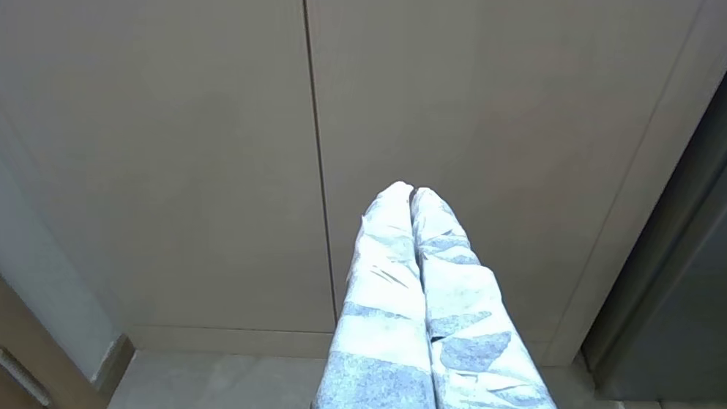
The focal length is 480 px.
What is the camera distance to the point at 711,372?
36.95 inches

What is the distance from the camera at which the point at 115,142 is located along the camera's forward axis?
872mm

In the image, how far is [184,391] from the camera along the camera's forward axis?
1.198 meters

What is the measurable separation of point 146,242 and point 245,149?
1.204ft

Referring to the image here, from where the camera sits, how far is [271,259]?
103.6cm

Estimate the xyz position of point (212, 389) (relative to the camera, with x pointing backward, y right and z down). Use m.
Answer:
(-1.194, -0.386, 0.473)

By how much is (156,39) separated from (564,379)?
1.076 meters

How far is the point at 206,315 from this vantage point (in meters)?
1.194

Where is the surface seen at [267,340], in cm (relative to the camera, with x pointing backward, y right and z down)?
(-124.1, -25.3, 35.9)

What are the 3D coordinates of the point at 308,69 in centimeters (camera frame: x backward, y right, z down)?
(-75.1, -8.5, -20.8)

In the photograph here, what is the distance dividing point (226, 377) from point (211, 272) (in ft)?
1.052

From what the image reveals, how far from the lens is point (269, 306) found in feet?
3.756

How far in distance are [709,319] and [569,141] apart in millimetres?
430

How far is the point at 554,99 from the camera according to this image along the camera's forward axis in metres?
0.731

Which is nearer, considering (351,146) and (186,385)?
(351,146)

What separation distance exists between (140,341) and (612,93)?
4.184 ft

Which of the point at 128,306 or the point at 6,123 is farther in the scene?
the point at 128,306

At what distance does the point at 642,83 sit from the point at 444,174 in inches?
12.89

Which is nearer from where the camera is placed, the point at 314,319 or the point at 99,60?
the point at 99,60

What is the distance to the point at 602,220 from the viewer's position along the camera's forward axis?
863 mm

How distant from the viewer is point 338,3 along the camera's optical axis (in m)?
0.681
